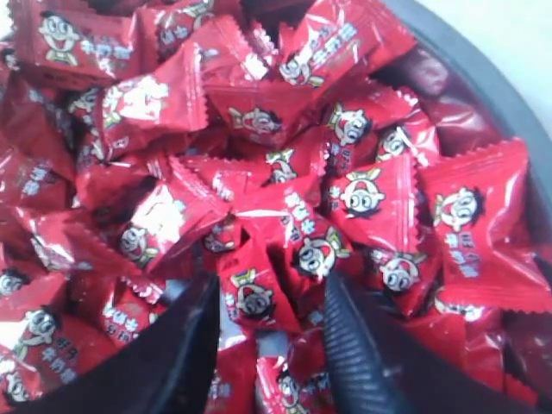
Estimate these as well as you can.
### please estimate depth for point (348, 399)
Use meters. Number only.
0.091

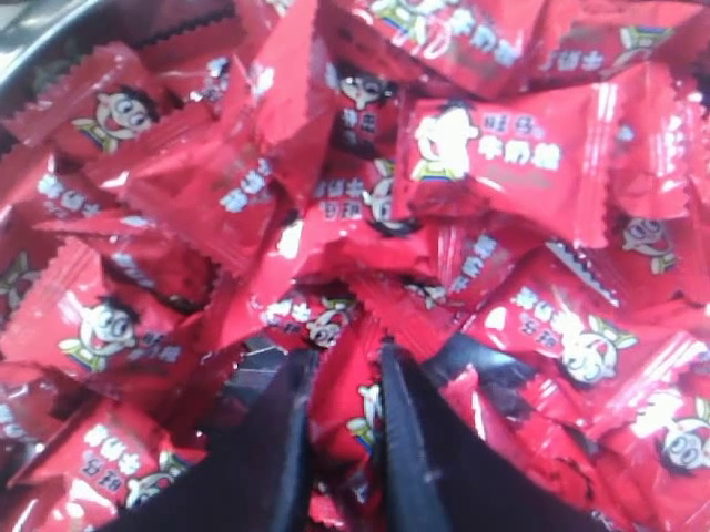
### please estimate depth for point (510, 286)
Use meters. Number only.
0.128

